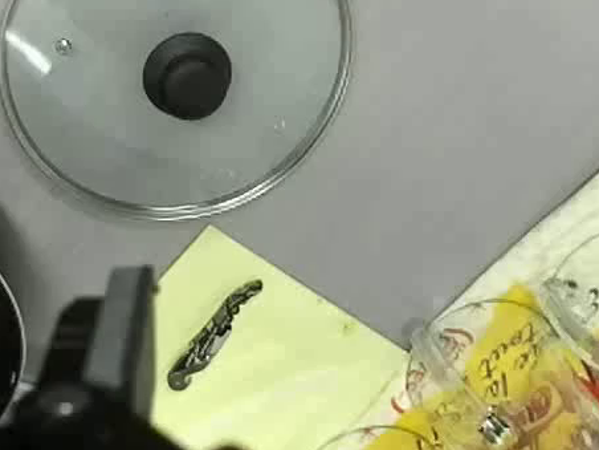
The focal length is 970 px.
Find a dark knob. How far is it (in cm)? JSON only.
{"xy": [187, 68], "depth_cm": 62.2}
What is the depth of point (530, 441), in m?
0.803
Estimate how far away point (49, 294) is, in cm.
75.3
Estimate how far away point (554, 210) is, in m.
0.810
